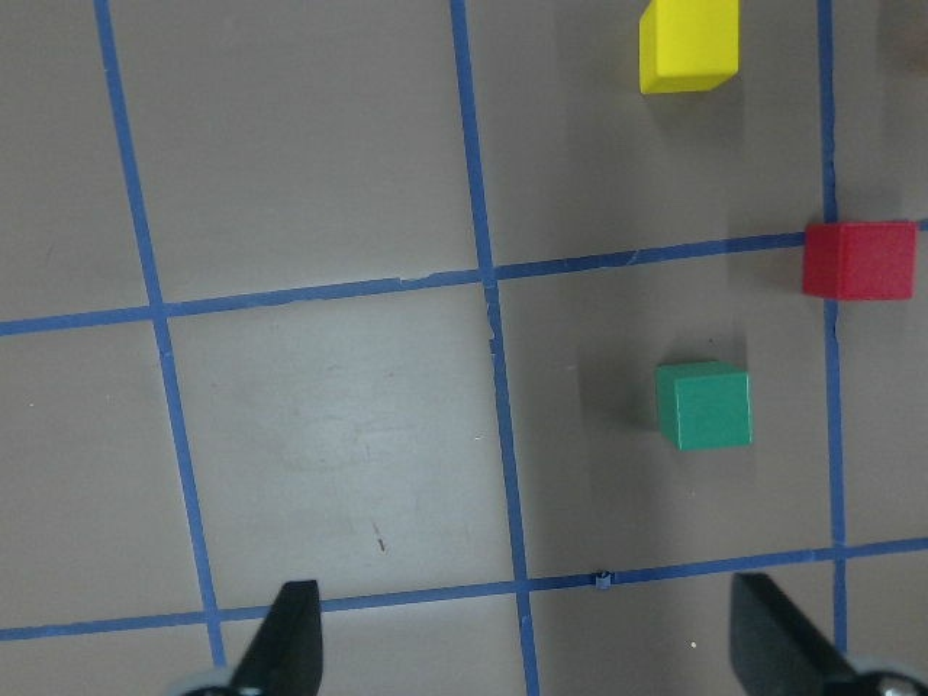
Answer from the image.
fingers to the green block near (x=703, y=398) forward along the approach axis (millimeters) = 280
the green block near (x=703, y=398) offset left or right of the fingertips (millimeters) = right: 142
